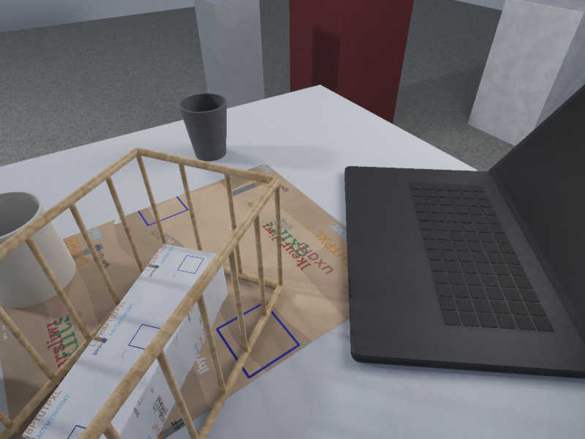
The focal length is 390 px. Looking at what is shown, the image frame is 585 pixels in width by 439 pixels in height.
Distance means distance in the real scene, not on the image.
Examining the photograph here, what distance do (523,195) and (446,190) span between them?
0.103 m

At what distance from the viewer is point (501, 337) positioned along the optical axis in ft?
1.309

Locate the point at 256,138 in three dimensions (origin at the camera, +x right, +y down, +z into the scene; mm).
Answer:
(-70, -156, 750)

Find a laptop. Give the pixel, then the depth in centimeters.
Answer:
[474,259], 48.4 centimeters

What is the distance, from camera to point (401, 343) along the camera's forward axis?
0.395 m

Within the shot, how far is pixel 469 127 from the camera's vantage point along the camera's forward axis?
7.062ft

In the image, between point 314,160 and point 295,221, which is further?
point 314,160

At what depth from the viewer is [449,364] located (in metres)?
0.379

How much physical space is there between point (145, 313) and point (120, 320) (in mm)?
22

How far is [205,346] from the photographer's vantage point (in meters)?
0.406

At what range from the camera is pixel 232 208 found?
0.406 meters

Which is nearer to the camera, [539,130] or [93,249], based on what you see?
[93,249]

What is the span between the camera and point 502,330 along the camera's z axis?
1.331 feet

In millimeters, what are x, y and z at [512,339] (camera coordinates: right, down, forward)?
(226, 122, 398)

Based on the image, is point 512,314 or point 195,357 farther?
point 512,314

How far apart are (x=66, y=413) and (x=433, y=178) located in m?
0.557

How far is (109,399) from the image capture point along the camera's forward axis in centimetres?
20.4

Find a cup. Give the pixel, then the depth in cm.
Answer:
(205, 124), 63.3 cm

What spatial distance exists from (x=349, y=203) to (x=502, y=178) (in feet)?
0.801
